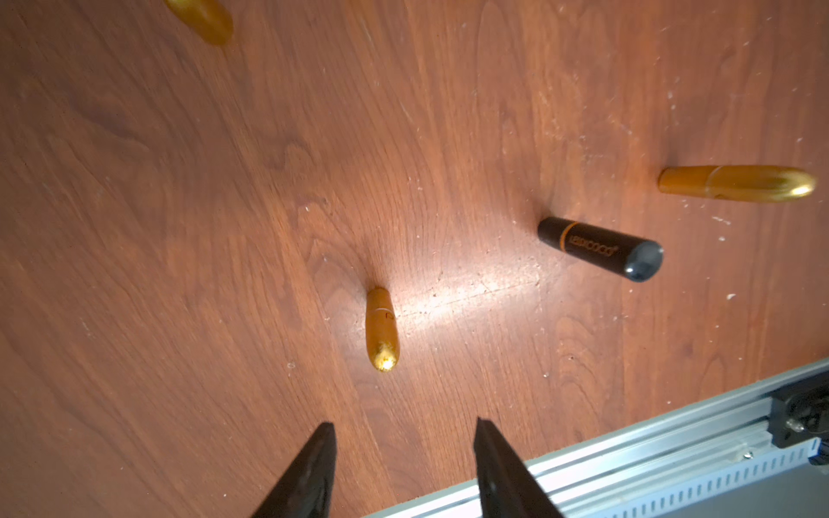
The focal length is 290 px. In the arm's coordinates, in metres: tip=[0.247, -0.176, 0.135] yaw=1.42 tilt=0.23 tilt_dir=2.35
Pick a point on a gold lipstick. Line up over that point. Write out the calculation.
Gold lipstick: pixel (381, 330)
Going straight down, the gripper lands at: (391, 323)
Gap right in the image: about -0.006 m
Gap up in the image: about -0.002 m
Image right, in the arm's axes = (cos(yaw), sin(yaw)) = (cos(1.42), sin(1.42)) = (0.150, 0.989)
Image up, in the arm's axes = (-sin(yaw), cos(yaw)) = (-0.989, 0.150)
Move = gap right * image right + gap up * image up = -0.006 * (0.150, 0.989) + (-0.002) * (-0.989, 0.150) = (0.001, -0.006) m
Target = tip + move = (0.247, -0.176) + (0.001, -0.006) = (0.248, -0.182) m
Length of the move = sqrt(0.001^2 + (-0.006)^2) = 0.006 m
Lined up before the move (within 0.02 m)? 0.006 < 0.02, so yes
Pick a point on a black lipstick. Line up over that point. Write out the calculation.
Black lipstick: pixel (601, 247)
Going straight down, the gripper lands at: (391, 323)
Gap right in the image: about 0.114 m
Gap up in the image: about 0.040 m
Image right, in the arm's axes = (cos(yaw), sin(yaw)) = (cos(1.42), sin(1.42)) = (0.150, 0.989)
Image up, in the arm's axes = (-sin(yaw), cos(yaw)) = (-0.989, 0.150)
Move = gap right * image right + gap up * image up = 0.114 * (0.150, 0.989) + 0.040 * (-0.989, 0.150) = (-0.022, 0.119) m
Target = tip + move = (0.247, -0.176) + (-0.022, 0.119) = (0.225, -0.057) m
Length of the move = sqrt((-0.022)^2 + 0.119^2) = 0.121 m
Lined up before the move (within 0.02 m)? 0.121 >= 0.02, so no
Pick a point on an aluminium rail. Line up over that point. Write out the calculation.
Aluminium rail: pixel (672, 430)
Going straight down, the gripper lands at: (391, 323)
Gap right in the image: about 0.290 m
Gap up in the image: about -0.160 m
Image right, in the arm's axes = (cos(yaw), sin(yaw)) = (cos(1.42), sin(1.42)) = (0.150, 0.989)
Image up, in the arm's axes = (-sin(yaw), cos(yaw)) = (-0.989, 0.150)
Move = gap right * image right + gap up * image up = 0.290 * (0.150, 0.989) + (-0.160) * (-0.989, 0.150) = (0.202, 0.263) m
Target = tip + move = (0.247, -0.176) + (0.202, 0.263) = (0.449, 0.087) m
Length of the move = sqrt(0.202^2 + 0.263^2) = 0.332 m
Lined up before the move (within 0.02 m)? 0.332 >= 0.02, so no
